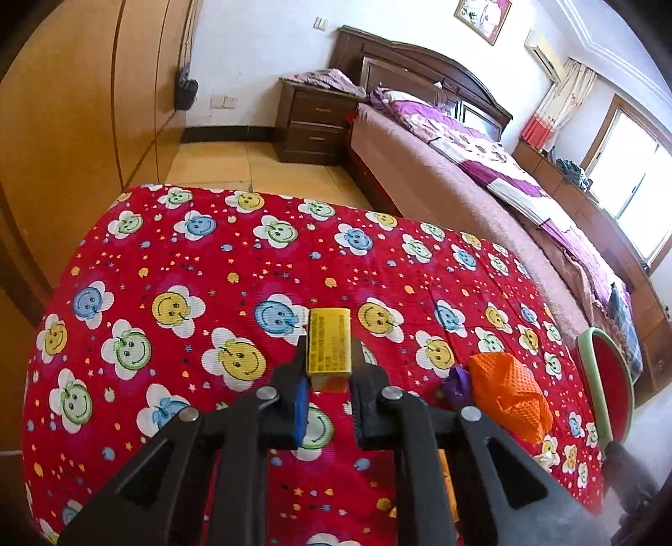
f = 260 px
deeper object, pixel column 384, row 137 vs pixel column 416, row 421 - pixel column 384, row 137
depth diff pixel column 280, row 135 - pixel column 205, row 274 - 1.256 m
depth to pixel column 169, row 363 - 0.125 m
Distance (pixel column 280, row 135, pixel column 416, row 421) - 1.696 m
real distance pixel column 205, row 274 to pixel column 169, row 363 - 0.072 m
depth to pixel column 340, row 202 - 1.316 m
